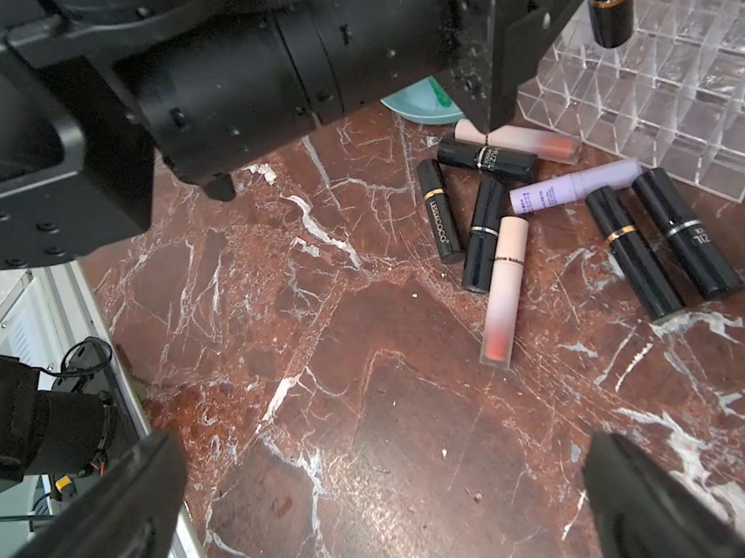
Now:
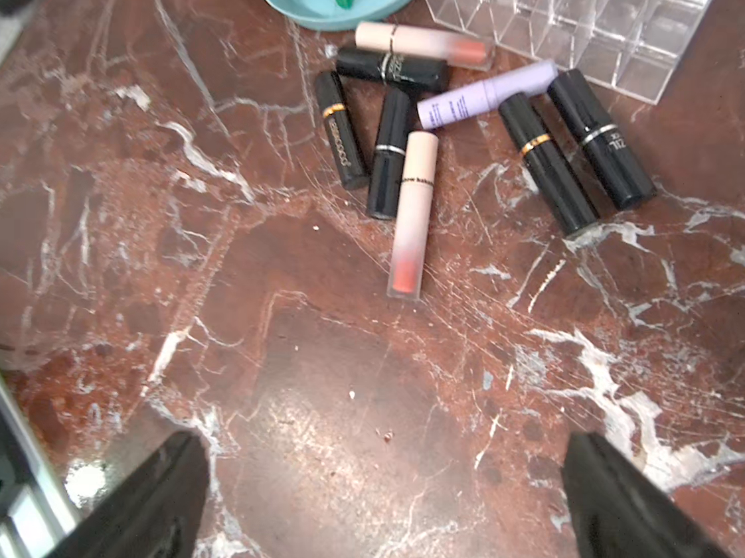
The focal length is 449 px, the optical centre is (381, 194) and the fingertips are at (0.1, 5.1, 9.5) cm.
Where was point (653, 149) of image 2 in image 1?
[739, 244]
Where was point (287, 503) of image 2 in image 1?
[382, 549]
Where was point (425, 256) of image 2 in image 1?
[515, 329]
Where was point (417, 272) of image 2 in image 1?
[508, 343]
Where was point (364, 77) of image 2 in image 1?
[462, 165]
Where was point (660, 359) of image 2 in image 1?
out of view
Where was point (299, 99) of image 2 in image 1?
[403, 182]
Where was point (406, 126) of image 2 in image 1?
[499, 210]
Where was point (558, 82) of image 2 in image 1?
[643, 179]
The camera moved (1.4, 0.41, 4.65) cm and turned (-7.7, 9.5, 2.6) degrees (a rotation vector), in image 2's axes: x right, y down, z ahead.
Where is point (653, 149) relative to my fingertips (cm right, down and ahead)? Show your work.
Match in image 1: (739, 244)
Lens distortion: small
Corrected for the turn = (739, 244) rotated by (7.7, -9.5, -2.6) degrees = (630, 168)
Disparity in x = 630 - 653 = -23 px
Pixels from centre = 630 - 381 = 249 px
Depth = (focal length * move right - pixels from centre * move ahead) / disparity = (449 * 1.4 - 249 * 4.65) / (-23) = (628.6 - 1157.85) / (-23) = -529.25 / (-23) = 23.0 cm
Right of the camera = (x - centre x) * depth / focal length = (653 - 381) * 23.0 / 449 = 13.9 cm
Down from the camera = (y - centre y) * depth / focal length = (149 - 194) * 23.0 / 449 = -2.3 cm
Offset = (right, down, depth) - fingertips = (13.9, -2.3, 23.0) - (0.1, 5.1, 9.5) = (13.8, -7.4, 13.5) cm
Is that point where the fingertips would close? no
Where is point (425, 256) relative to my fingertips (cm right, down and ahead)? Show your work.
Match in image 1: (515, 329)
Lens distortion: small
Corrected for the turn = (515, 329) rotated by (7.7, -9.5, -2.6) degrees = (439, 258)
Disparity in x = 439 - 425 = 14 px
Pixels from centre = 439 - 381 = 58 px
Depth = (focal length * move right - pixels from centre * move ahead) / disparity = (449 * 1.4 - 58 * 4.65) / 14 = (628.6 - 269.7) / 14 = 358.9 / 14 = 25.6 cm
Right of the camera ~ 2.5 cm
Down from the camera ~ 3.3 cm
Offset = (right, down, depth) - fingertips = (2.5, 3.3, 25.6) - (0.1, 5.1, 9.5) = (2.4, -1.8, 16.1) cm
Is that point where the fingertips would close? no
